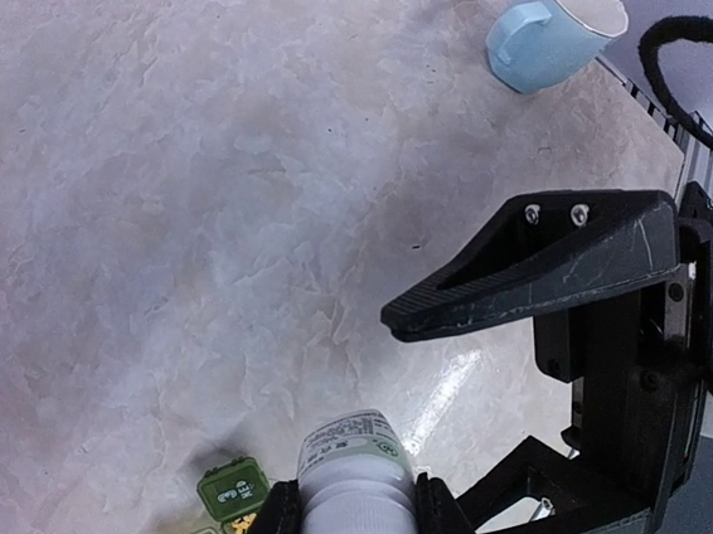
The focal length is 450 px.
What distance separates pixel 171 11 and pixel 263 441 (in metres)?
0.331

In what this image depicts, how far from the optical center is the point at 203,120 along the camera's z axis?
28.9cm

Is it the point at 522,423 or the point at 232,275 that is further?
the point at 522,423

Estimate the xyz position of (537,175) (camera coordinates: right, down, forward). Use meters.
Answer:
(0.148, -0.075, 0.340)

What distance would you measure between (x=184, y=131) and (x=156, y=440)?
0.207m

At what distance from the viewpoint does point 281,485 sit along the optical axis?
0.285ft

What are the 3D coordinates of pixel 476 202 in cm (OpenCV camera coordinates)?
(9.0, -4.9, 32.3)

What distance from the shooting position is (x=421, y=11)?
0.347 meters

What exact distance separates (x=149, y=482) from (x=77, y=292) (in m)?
0.132

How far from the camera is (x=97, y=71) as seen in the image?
0.910 feet

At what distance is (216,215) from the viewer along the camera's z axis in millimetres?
280

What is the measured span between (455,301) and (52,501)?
0.298m

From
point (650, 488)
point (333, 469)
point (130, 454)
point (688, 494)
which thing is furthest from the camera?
point (688, 494)

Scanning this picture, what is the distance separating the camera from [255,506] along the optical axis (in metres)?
0.230

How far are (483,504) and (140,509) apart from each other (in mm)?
220

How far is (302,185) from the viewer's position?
29.6cm

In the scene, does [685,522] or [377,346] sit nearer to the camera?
[377,346]

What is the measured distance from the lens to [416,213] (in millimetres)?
310

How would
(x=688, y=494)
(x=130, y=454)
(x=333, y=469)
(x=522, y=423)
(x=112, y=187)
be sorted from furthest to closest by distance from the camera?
1. (x=688, y=494)
2. (x=522, y=423)
3. (x=112, y=187)
4. (x=130, y=454)
5. (x=333, y=469)

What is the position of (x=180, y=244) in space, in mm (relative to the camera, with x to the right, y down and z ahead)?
(-113, -15, 272)

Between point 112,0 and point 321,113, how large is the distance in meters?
0.214

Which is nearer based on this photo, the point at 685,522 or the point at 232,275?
the point at 232,275

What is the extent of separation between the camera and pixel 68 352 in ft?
0.797
